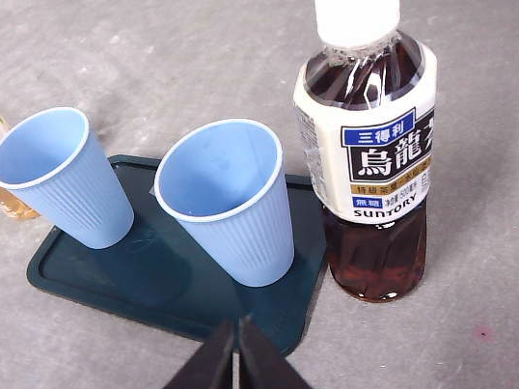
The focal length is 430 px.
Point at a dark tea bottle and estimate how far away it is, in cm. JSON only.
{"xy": [366, 92], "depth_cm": 17.4}
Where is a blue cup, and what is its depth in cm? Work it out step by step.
Location: (83, 200)
Opposite edges: (26, 118), (90, 247)
Span in pixels = √((90 − 26)² + (247 − 118)²) = 144 px
True span ≈ 11.9 cm
Distance = focal length × true span / span in pixels = 430 × 11.9 / 144 = 35.5 cm
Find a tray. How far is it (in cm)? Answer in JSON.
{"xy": [155, 279], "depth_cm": 36.4}
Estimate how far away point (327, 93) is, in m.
0.182
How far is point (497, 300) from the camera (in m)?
0.283
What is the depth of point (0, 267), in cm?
42.7
